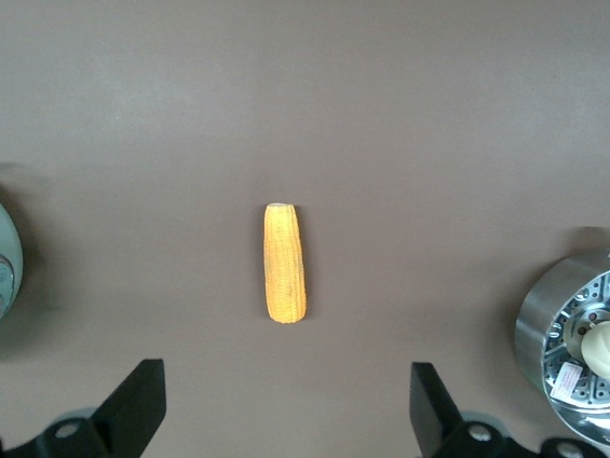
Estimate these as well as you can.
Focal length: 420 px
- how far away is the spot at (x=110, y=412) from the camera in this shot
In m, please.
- approximately 0.118 m
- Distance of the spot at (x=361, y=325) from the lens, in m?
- approximately 0.574 m
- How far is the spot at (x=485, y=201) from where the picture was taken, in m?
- approximately 0.536 m
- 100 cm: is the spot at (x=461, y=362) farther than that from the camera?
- no
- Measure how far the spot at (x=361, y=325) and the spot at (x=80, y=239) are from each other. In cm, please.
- approximately 40.2 cm
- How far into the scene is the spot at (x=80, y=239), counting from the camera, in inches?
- approximately 22.8 in
